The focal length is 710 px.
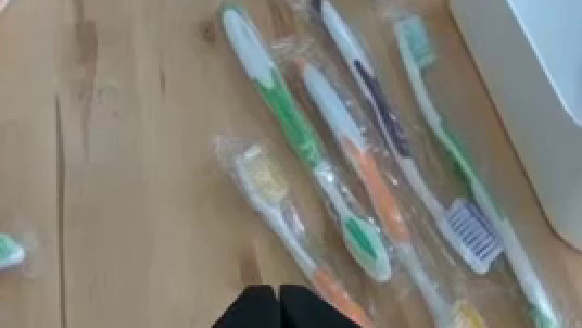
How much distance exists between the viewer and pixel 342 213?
31.8 cm

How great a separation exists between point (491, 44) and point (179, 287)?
0.188 meters

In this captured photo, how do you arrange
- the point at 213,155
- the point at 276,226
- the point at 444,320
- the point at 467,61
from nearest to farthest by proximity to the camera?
the point at 444,320, the point at 276,226, the point at 213,155, the point at 467,61

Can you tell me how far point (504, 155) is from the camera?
345 mm

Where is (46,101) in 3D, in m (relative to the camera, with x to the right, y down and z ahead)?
(-0.126, -0.032, 0.355)

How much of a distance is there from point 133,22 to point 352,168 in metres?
0.150

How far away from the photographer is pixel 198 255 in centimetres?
31.0

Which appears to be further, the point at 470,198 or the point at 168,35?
the point at 168,35

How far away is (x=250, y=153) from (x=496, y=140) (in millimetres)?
118

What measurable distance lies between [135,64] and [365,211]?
146 mm

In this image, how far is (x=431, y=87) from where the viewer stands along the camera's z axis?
36.5 centimetres

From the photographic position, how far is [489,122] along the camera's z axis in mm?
355

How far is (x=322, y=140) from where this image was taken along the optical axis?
0.344m

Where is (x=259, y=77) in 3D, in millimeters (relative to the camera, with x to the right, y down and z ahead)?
(-17, -43, 360)

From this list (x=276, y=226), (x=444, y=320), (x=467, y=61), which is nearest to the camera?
(x=444, y=320)

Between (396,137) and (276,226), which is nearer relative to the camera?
(276,226)

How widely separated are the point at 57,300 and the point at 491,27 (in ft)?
0.774

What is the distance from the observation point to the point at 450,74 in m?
0.371

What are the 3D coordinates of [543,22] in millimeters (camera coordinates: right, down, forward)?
(133, -74, 394)

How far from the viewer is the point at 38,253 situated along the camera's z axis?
30.6 centimetres

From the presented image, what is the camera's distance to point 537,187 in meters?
0.331

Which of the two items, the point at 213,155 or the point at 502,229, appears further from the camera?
the point at 213,155
